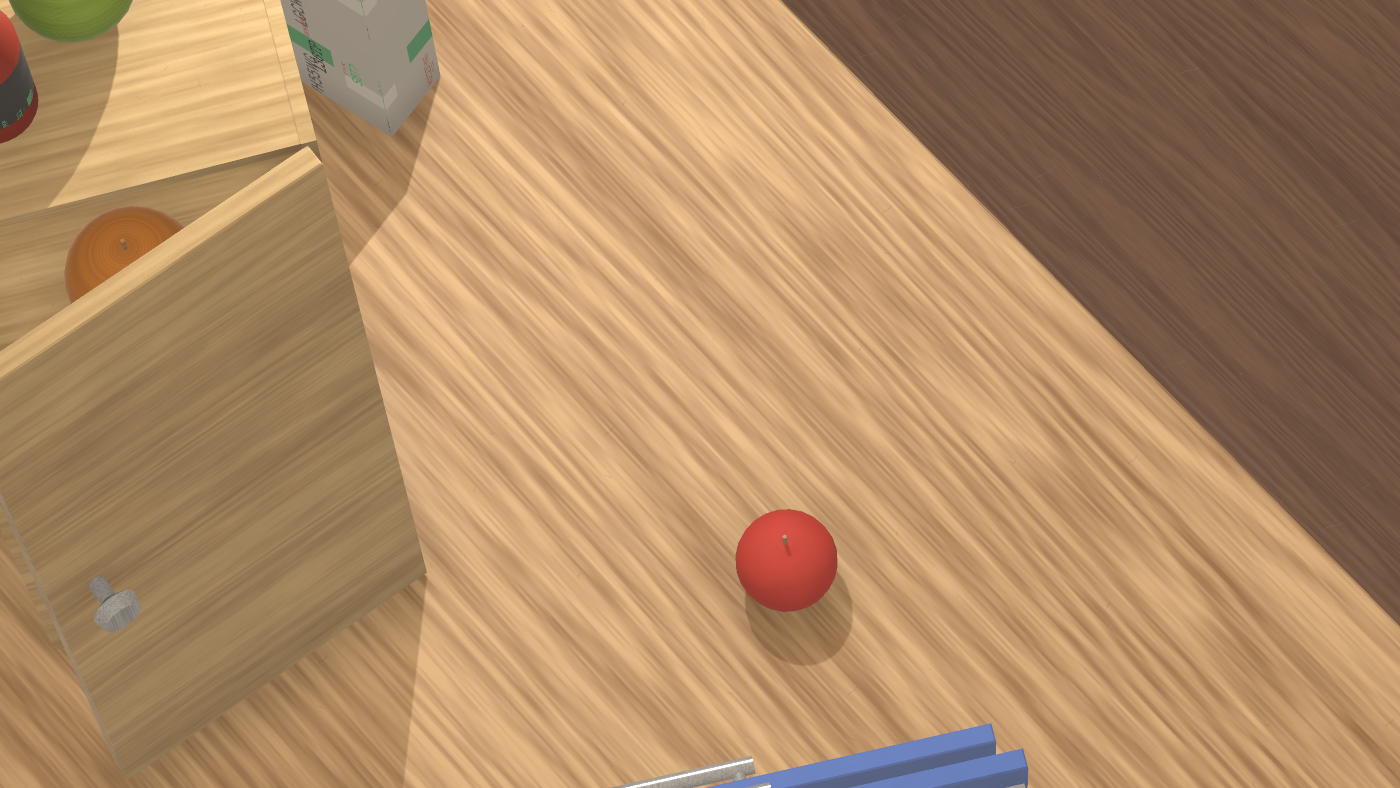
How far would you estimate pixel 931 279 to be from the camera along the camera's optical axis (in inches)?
130.40

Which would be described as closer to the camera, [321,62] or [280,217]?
[280,217]

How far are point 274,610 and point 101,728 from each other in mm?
126

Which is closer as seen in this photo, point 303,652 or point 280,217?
point 280,217

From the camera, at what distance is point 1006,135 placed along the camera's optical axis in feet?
13.55

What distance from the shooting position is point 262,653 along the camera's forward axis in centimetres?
317.8

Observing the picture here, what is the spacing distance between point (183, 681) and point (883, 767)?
0.43 metres

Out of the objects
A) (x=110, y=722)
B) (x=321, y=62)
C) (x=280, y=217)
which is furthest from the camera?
(x=321, y=62)

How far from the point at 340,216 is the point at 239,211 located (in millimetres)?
644

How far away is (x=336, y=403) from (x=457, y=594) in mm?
310

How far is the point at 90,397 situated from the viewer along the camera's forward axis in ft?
9.04

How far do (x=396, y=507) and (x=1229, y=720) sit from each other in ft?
1.72

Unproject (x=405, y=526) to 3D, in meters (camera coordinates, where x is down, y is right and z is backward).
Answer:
(0.080, -0.179, -3.165)

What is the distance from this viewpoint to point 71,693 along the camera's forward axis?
3.23 meters

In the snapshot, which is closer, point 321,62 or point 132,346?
point 132,346

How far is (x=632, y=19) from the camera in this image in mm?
3397

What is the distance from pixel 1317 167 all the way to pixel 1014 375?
0.89m

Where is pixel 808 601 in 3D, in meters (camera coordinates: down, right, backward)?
(0.127, 0.067, -3.194)

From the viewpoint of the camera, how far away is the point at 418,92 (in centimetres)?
336.7

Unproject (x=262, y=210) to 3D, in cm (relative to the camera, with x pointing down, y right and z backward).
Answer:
(-9.6, -22.8, -271.3)

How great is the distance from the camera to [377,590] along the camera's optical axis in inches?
126.62

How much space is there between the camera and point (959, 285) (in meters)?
3.31

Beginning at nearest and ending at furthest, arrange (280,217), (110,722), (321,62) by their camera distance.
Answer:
(280,217), (110,722), (321,62)
